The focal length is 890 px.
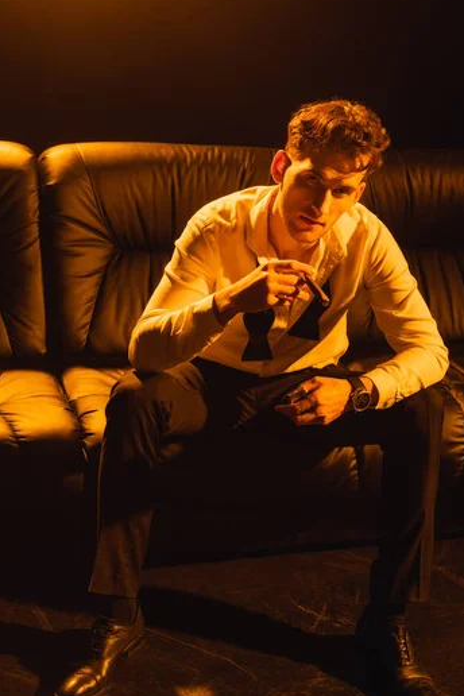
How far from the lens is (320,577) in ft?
7.80

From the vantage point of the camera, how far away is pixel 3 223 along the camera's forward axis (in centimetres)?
272

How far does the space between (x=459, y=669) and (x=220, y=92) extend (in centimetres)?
217

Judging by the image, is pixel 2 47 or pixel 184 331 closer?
pixel 184 331

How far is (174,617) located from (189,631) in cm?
7

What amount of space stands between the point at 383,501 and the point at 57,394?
95cm

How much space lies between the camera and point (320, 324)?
2.26m

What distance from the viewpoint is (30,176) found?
275 centimetres

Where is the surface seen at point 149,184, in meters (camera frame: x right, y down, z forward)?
(-0.26, -0.52, 2.83)

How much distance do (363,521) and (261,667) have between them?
1.93 feet

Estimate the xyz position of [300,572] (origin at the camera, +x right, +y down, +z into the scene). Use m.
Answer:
(0.18, 0.61, 2.40)

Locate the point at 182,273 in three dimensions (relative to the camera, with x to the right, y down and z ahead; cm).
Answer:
(-12, -18, 213)

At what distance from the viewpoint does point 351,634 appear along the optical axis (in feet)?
7.06

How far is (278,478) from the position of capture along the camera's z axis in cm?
220

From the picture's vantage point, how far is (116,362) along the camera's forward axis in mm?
2791

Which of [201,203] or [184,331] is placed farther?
[201,203]

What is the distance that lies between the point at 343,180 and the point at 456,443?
2.66 ft

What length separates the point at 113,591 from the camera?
1.91 m

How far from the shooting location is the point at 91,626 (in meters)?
2.06

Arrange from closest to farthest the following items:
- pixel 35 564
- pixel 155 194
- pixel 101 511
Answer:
pixel 101 511, pixel 35 564, pixel 155 194

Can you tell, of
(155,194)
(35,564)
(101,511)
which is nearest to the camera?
(101,511)

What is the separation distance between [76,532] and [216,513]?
0.36 metres

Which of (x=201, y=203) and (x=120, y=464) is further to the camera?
(x=201, y=203)
